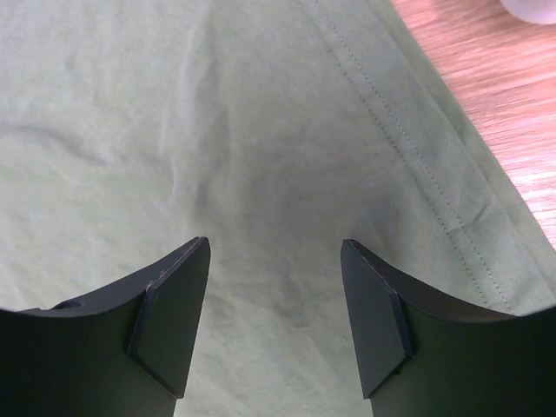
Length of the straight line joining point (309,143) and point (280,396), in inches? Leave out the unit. 5
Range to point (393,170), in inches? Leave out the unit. 6
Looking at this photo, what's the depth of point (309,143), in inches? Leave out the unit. 6
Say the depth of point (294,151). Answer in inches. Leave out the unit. 6
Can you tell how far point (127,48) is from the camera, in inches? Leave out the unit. 7
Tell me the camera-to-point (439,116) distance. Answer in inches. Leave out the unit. 5
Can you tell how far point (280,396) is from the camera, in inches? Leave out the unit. 7
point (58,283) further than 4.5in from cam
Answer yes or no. Yes.
